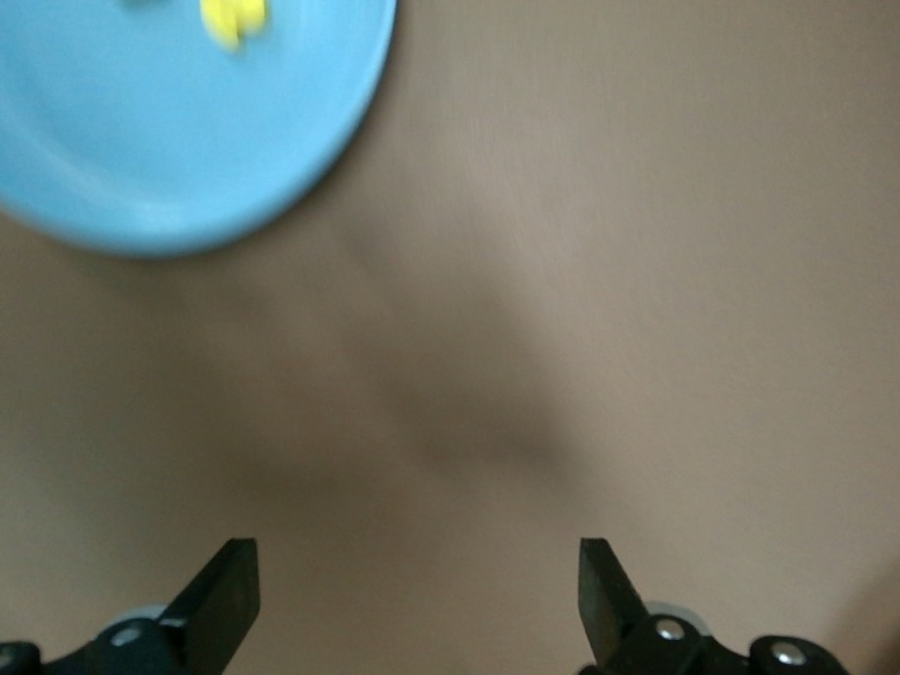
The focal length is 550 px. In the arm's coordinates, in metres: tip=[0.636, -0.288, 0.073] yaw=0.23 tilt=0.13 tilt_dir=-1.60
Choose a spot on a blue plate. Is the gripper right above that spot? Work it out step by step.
Blue plate: at (155, 141)
Where the gripper would land: (437, 444)
Error right in the image ~ -0.110 m
Error up in the image ~ 0.131 m
Image right, in the arm's axes = (cos(yaw), sin(yaw)) = (cos(0.23), sin(0.23)) = (0.974, 0.228)
Image up, in the arm's axes = (-sin(yaw), cos(yaw)) = (-0.228, 0.974)
Move = error right * image right + error up * image up = -0.110 * (0.974, 0.228) + 0.131 * (-0.228, 0.974) = (-0.137, 0.103) m
Target = tip + move = (0.636, -0.288) + (-0.137, 0.103) = (0.499, -0.185) m
Distance to move = sqrt((-0.137)**2 + 0.103**2) = 0.171 m
Lined up (within 0.02 m)? 0.171 >= 0.02, so no
